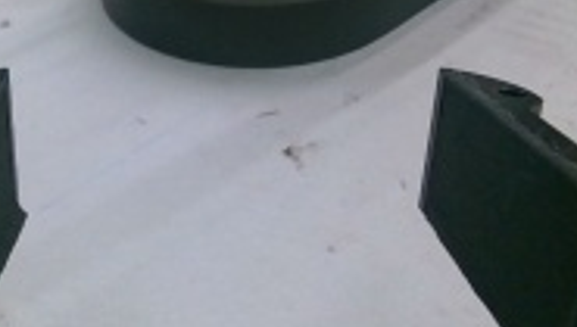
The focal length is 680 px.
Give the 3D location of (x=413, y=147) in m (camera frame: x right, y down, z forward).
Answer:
(0.042, -0.006, 0.248)

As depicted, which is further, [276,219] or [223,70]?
[223,70]

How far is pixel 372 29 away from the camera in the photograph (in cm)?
29.1

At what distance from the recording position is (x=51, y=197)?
217mm

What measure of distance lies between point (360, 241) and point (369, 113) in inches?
2.47

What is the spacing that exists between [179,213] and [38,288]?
0.050 meters

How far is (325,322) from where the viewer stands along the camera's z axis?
0.192m

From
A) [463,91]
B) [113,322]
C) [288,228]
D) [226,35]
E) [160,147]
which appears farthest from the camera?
[226,35]

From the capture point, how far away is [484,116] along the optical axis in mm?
99

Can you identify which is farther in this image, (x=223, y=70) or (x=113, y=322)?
(x=223, y=70)

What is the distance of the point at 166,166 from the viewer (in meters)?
0.232

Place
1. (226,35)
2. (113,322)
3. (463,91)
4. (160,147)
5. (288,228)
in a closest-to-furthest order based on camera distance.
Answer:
(463,91) → (113,322) → (288,228) → (160,147) → (226,35)

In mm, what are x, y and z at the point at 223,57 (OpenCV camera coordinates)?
(-27, -43, 274)

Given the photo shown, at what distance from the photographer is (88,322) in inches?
7.25

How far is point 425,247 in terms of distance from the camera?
214 mm

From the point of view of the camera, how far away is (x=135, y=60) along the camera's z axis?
277 mm

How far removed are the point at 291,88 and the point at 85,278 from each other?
115mm

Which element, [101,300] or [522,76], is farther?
[522,76]

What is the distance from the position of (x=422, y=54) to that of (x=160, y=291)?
0.514ft

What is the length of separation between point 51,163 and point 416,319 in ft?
0.418

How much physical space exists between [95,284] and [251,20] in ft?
0.398

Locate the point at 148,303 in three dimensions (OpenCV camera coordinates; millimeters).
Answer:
(-40, 40, 190)

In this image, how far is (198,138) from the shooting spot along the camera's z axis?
244mm
